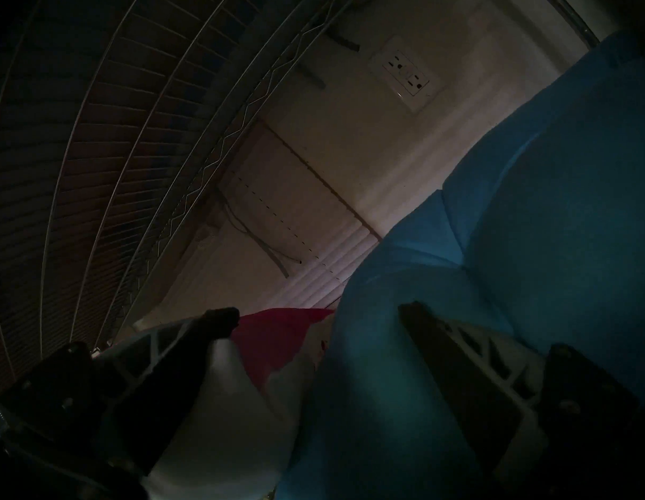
Prompt: If I'm looking through this camera, how far away is pixel column 452, row 91?
Response: 37 cm

Prompt: Depth order question: does pixel column 89, row 316 come after pixel column 160, row 290 going away from the camera? Yes or no?
Response: No

Prompt: What's the z-distance of pixel column 477, row 16 from the camera?
Response: 32 cm

Prompt: Compute the depth of pixel column 96, row 274 in camera coordinates.
Response: 38 cm

Prompt: Let me know the depth of pixel column 438, row 82.
Response: 37 cm

